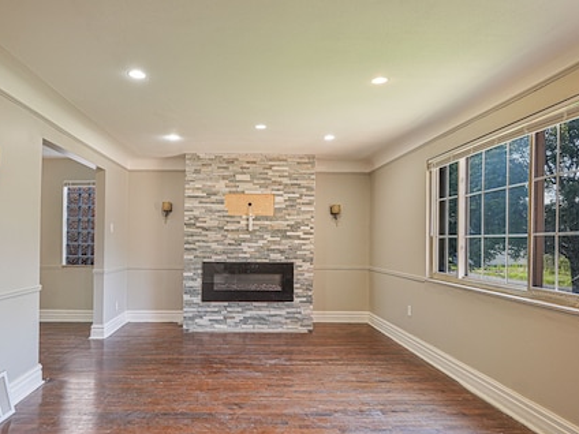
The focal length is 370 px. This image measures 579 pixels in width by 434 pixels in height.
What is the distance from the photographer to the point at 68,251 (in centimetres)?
526

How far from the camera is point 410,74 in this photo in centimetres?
279

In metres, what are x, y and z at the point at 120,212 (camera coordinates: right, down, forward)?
(-2.47, -0.07, 5.10)

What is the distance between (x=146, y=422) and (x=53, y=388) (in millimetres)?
1141

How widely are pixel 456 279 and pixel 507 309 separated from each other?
2.37 feet

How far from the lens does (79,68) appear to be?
2.50 meters

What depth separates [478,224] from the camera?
3595 millimetres

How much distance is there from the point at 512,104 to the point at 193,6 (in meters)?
2.48

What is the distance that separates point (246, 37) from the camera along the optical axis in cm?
220

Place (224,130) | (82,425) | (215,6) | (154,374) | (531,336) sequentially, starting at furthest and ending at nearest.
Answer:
(224,130)
(154,374)
(531,336)
(82,425)
(215,6)

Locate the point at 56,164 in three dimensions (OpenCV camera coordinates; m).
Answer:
(-3.54, -0.79, 5.24)

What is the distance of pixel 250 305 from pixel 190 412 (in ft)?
8.45

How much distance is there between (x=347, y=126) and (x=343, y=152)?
4.12 ft

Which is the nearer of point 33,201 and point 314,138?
point 33,201

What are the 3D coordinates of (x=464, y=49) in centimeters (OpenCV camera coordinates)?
(106, -103, 247)

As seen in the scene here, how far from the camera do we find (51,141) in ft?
10.3

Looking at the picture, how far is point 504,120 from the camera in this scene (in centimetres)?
314

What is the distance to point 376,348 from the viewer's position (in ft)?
14.5

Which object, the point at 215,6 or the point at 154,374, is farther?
the point at 154,374

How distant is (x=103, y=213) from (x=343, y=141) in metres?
3.18

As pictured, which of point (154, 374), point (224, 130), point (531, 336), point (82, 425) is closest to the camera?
point (82, 425)

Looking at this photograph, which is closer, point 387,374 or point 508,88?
point 508,88

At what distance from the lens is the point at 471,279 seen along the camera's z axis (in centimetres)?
360
